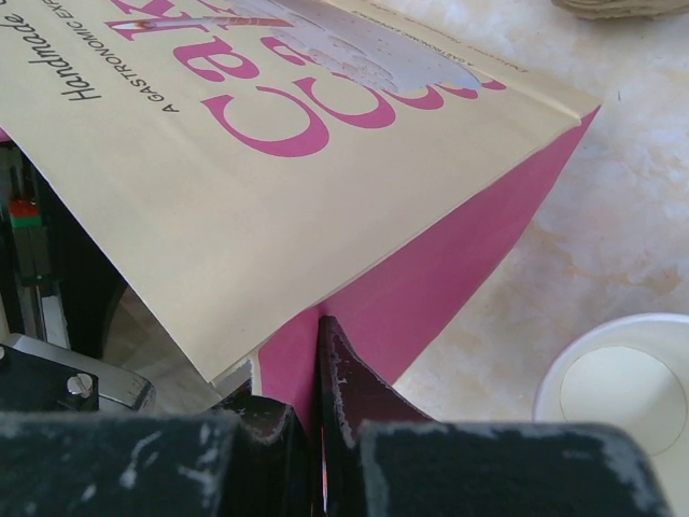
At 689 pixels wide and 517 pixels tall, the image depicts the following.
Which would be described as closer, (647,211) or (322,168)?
(322,168)

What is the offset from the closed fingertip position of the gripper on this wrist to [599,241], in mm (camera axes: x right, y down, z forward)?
(175, -32, 160)

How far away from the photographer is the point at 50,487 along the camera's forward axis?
0.098 feet

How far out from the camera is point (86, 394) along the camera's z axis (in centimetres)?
10.3

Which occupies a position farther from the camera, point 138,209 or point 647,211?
point 647,211

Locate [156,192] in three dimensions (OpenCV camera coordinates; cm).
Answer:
(-4.6, -1.6, 11.4)

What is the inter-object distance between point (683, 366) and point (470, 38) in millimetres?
265

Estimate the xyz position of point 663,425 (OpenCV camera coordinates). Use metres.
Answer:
(0.171, 0.090, 0.251)

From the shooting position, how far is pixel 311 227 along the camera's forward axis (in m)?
0.122

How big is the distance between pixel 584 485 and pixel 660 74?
363mm

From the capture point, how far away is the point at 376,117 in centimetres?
17.3

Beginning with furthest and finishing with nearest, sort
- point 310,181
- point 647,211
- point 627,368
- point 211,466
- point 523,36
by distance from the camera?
1. point 523,36
2. point 647,211
3. point 627,368
4. point 310,181
5. point 211,466

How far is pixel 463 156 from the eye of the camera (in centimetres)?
17.2

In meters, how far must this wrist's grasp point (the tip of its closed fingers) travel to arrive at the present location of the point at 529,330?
0.216

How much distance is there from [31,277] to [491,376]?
0.280m

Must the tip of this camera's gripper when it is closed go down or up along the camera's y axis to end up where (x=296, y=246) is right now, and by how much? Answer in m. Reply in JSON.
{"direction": "up", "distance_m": 0.025}

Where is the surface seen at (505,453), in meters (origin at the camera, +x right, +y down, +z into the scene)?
(0.011, 0.014, 0.033)

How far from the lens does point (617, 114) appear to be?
1.032 ft

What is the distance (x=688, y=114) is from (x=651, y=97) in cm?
2.4

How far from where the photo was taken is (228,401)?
3.21 inches

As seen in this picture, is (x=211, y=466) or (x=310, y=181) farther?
(x=310, y=181)

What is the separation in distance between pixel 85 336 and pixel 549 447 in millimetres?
185

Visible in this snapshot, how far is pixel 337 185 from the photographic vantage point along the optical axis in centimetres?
13.7

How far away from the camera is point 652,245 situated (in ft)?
0.975

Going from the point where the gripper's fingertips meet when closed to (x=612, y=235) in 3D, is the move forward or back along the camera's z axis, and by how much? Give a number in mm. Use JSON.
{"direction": "forward", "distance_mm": 157}

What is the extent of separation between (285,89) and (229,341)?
110mm

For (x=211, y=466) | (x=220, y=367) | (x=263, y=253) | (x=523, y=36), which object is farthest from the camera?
(x=523, y=36)
